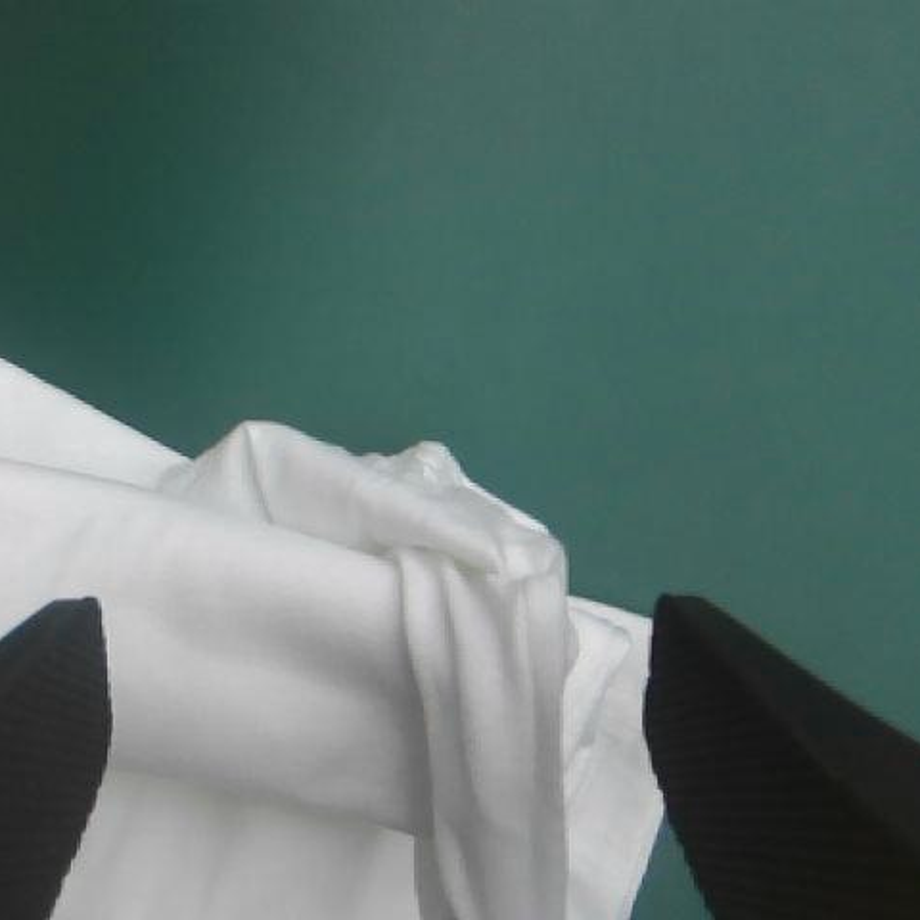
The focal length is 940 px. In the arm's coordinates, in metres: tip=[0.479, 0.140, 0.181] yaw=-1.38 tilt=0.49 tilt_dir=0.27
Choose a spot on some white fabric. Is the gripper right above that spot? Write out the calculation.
White fabric: pixel (359, 671)
Going straight down, the gripper lands at: (377, 619)
Gap right in the image ≈ -0.003 m
Gap up in the image ≈ -0.011 m
Image right, in the arm's axes = (cos(yaw), sin(yaw)) = (cos(-1.38), sin(-1.38)) = (0.190, -0.982)
Image up, in the arm's axes = (-sin(yaw), cos(yaw)) = (0.982, 0.190)
Move = gap right × image right + gap up × image up = -0.003 × (0.190, -0.982) + (-0.011) × (0.982, 0.190) = (-0.011, 0.001) m
New position = tip + move = (0.479, 0.140) + (-0.011, 0.001) = (0.468, 0.141) m
Distance to move = √((-0.011)² + 0.001²) = 0.011 m
Lined up (within 0.02 m)? 0.011 < 0.02, so yes
